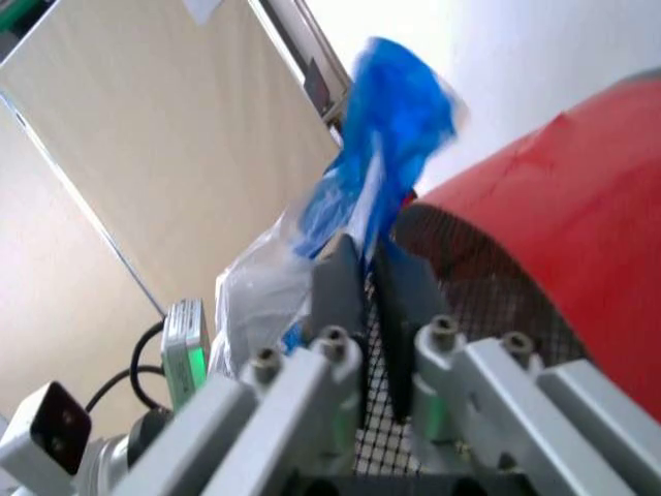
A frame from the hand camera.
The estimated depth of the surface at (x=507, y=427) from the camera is 6.4 centimeters.
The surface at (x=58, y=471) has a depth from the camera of 21.5 centimeters.
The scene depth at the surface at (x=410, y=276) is 11.3 centimeters.
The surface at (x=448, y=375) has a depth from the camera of 8.2 centimeters.
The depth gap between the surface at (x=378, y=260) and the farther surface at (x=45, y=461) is 9.0 centimeters.
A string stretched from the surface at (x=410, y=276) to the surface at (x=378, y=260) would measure 1.3 centimeters.
